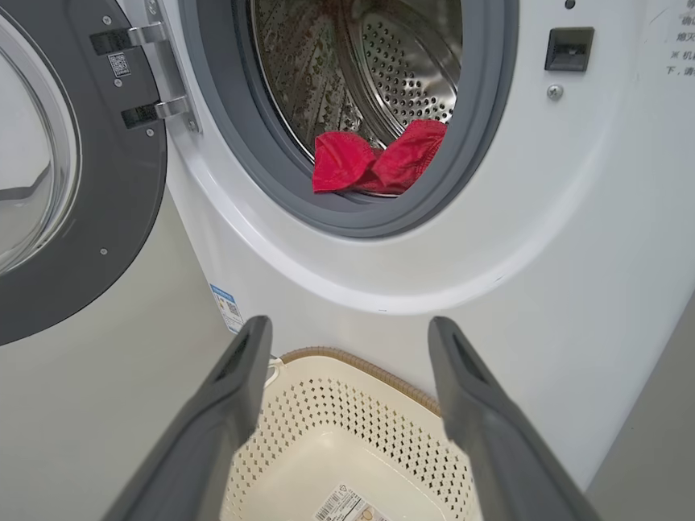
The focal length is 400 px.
z offset the spot at pixel <18, 421> from the spot at pixel <222, 397>: 56.1 cm
the spot at pixel <378, 320>–the spot at pixel <37, 387> distance: 71.0 cm
the spot at pixel <93, 212> observed depth: 43.4 cm
measured distance the spot at pixel <47, 454> to the spot at pixel <18, 421>: 12.3 cm
d_depth(the spot at pixel <37, 387>, the spot at pixel <47, 454>): 13.4 cm
less depth (the spot at pixel <138, 399> vs the spot at pixel <378, 320>): the spot at pixel <378, 320>
